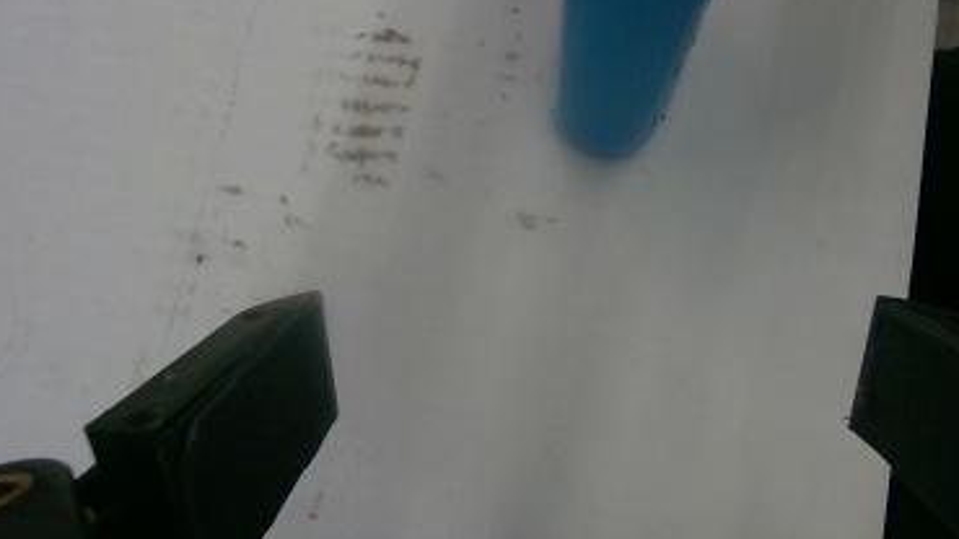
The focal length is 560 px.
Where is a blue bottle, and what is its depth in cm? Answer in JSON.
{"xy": [631, 22], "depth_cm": 15.9}
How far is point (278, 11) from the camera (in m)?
0.249
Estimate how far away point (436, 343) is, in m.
0.228
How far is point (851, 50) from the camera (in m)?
0.251
